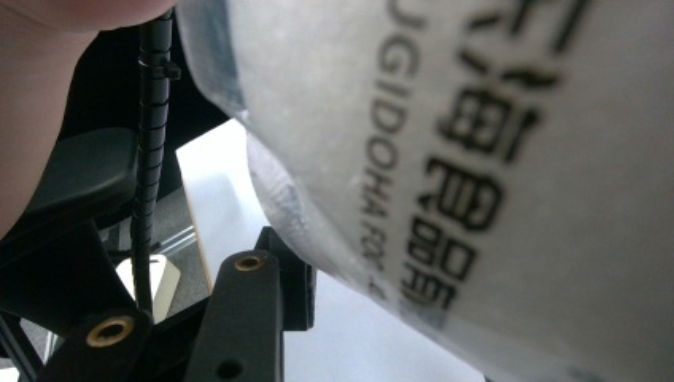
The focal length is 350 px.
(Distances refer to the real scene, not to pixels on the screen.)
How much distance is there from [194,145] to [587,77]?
1.291 ft

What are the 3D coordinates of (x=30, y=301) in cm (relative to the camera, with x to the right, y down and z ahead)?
(-23.7, 8.6, 26.7)

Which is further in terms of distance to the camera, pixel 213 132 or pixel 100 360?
pixel 213 132

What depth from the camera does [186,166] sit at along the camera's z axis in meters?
0.36

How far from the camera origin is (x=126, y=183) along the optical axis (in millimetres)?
228

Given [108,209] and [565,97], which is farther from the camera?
[108,209]

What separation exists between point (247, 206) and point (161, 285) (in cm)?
93.3

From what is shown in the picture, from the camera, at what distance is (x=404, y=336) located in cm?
19.3

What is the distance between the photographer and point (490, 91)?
0.135ft

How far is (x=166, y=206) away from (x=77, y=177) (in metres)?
1.26

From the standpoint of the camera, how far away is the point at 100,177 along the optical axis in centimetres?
22.3

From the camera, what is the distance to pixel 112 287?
1.002 ft

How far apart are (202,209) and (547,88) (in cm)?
31.4

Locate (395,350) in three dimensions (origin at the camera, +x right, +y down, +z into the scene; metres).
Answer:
(0.032, 0.088, 0.189)

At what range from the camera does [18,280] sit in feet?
0.82

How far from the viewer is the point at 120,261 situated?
116.1cm

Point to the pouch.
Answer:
[479,159]

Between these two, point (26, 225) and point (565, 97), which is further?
point (26, 225)
